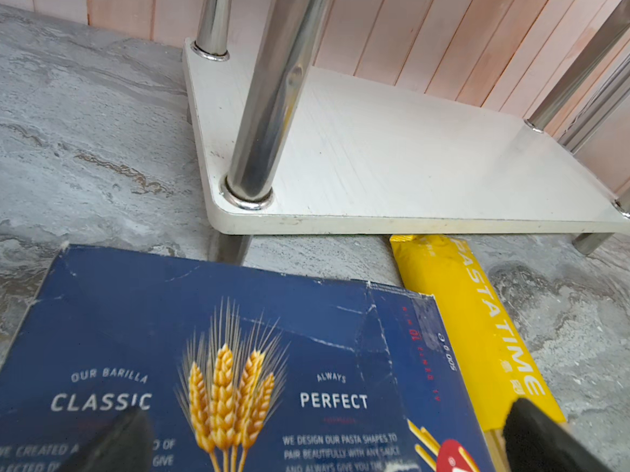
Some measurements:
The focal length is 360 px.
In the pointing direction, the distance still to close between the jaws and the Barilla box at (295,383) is 3.2cm.
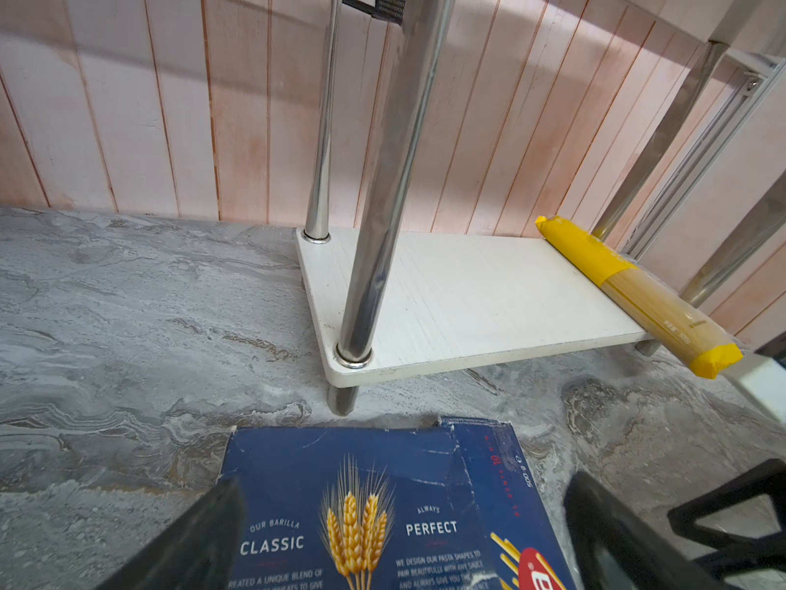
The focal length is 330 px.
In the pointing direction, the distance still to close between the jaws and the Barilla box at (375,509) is 4.5cm.
